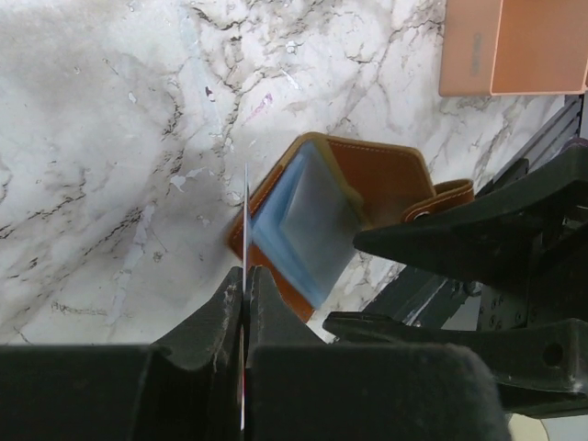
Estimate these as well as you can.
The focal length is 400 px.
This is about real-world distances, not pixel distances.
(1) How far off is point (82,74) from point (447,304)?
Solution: 428 millimeters
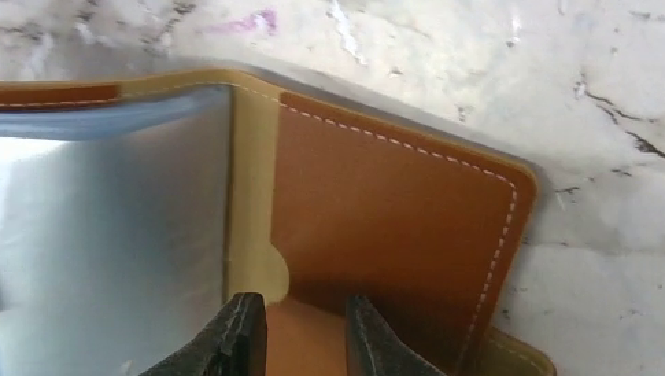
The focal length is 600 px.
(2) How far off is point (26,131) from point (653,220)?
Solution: 119 millimeters
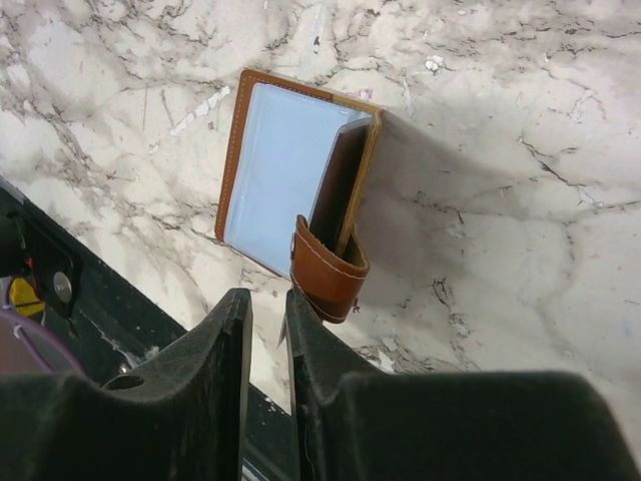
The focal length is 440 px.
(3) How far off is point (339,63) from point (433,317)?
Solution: 131 millimeters
